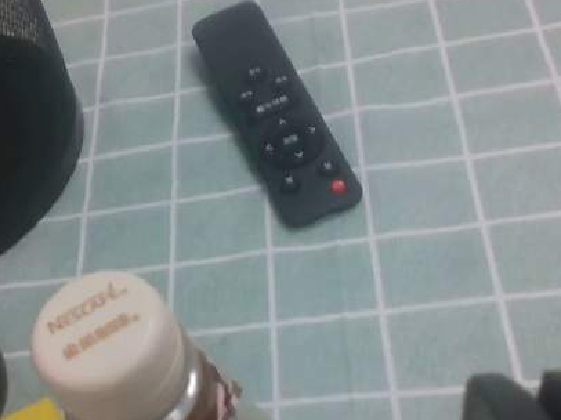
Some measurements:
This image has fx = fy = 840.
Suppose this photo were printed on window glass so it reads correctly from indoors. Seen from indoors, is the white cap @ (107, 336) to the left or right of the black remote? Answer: left
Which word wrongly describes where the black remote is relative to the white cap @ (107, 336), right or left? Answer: left
